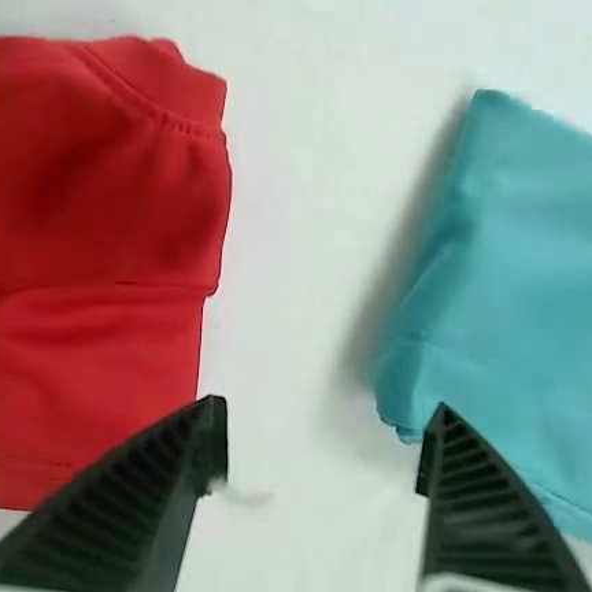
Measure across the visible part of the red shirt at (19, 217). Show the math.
Real size: about 15.8 cm
Edges: (19, 39), (19, 507)
Apparent size = 507 - 39 = 468 px
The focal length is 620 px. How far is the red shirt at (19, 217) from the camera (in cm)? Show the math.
Depth = focal length * real size / apparent size = 620 * 15.8 / 468 = 20.9 cm
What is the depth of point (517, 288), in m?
0.22
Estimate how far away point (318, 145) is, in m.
0.23
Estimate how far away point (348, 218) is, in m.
0.23
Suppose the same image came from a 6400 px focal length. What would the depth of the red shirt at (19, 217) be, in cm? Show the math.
Depth = focal length * real size / apparent size = 6400 * 15.8 / 468 = 216.1 cm
